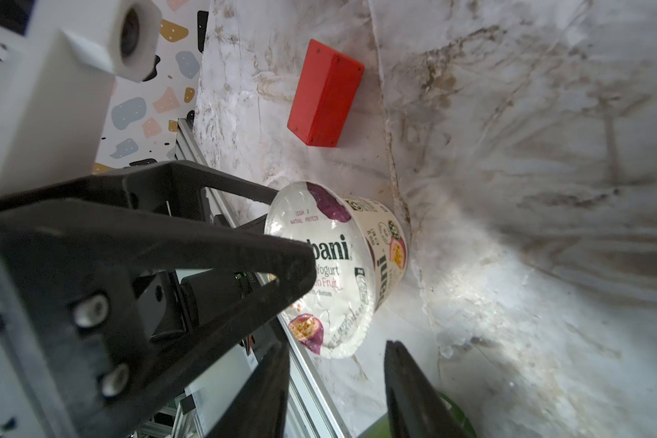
How wide is the small red block from the gripper's point of view, in cm?
3.9 centimeters
what's the real distance the Chobani cup at column 349, row 226 to the small red block at column 331, row 75
(in cm)
9.4 centimeters
closer one? the small red block / the Chobani cup
the Chobani cup
